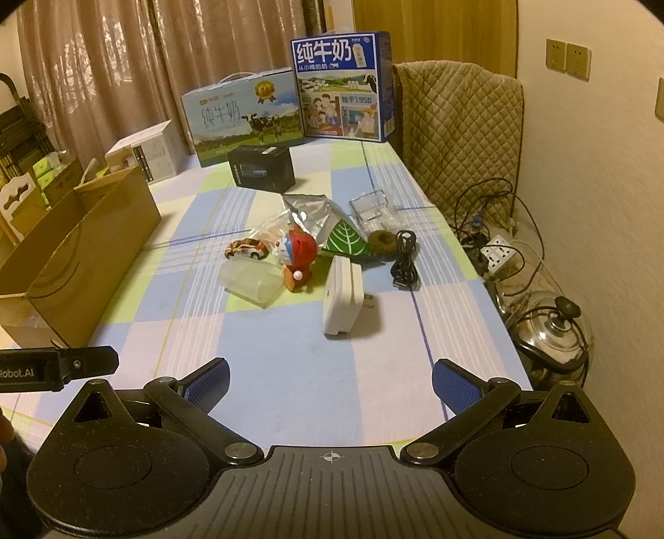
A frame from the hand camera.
The distance between the camera and point (90,168) comes out to 1011mm.
The estimated distance from the power strip located at (500,255) to the metal kettle located at (547,331) is 322mm.
The white plug-in night light located at (342,297) appears at a camera distance of 273mm.
